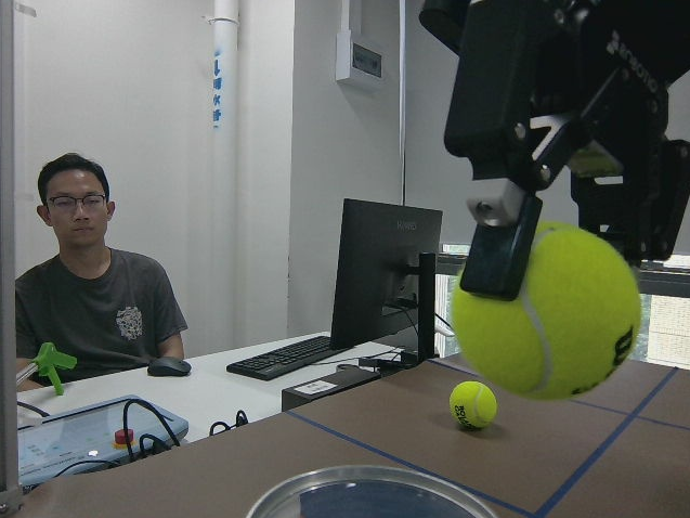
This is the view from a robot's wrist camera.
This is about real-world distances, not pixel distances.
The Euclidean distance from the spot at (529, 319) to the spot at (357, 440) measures 56 cm.
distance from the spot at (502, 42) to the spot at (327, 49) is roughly 254 cm
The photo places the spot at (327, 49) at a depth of 253 cm.
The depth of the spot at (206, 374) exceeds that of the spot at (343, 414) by 50 cm.
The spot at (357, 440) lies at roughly 69 cm from the camera.
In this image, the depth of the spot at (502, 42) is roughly 18 cm.
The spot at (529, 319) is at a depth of 19 cm.
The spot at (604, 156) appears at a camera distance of 22 cm.
